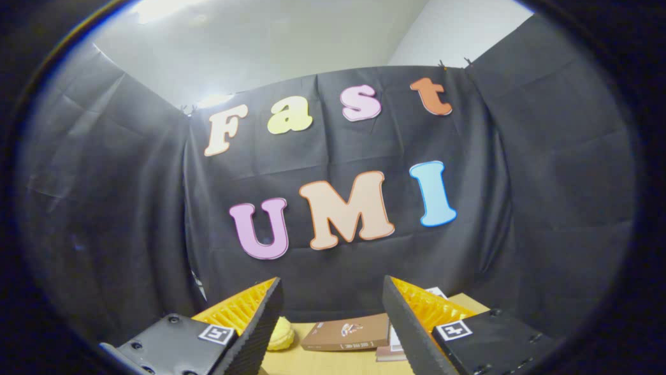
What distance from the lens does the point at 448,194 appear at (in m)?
0.829

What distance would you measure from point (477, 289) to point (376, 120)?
1.071m

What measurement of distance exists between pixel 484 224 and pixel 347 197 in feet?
2.150

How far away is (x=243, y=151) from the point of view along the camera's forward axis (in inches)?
39.64

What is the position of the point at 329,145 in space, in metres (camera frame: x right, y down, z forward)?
(-0.015, -0.221, 0.947)

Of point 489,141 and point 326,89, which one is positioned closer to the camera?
point 489,141

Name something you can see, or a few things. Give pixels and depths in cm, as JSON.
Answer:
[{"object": "brown book", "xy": [345, 333], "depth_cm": 48.2}]

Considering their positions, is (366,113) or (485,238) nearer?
(485,238)

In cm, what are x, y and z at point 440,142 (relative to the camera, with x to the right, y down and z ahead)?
(50.7, -25.2, 88.1)

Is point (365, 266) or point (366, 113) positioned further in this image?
point (366, 113)

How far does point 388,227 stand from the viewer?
2.747 feet

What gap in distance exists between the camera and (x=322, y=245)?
858 mm

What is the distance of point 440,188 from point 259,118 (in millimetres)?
993

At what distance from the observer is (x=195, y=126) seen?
1098 mm

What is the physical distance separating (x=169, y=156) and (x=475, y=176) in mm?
1565

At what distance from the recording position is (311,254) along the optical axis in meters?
0.856

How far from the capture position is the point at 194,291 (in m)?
0.792

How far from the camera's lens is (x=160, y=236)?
0.720m
